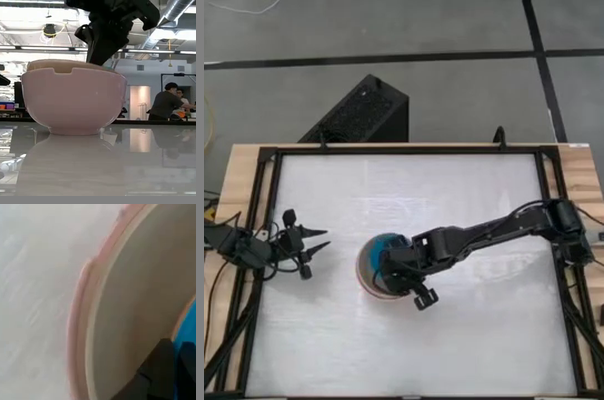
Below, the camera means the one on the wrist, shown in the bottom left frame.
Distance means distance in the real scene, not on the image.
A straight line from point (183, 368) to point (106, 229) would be six inches long.
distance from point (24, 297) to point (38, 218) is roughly two inches
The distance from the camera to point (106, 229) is eight inches.
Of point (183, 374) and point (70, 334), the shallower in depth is point (183, 374).
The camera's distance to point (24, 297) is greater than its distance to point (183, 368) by five inches.
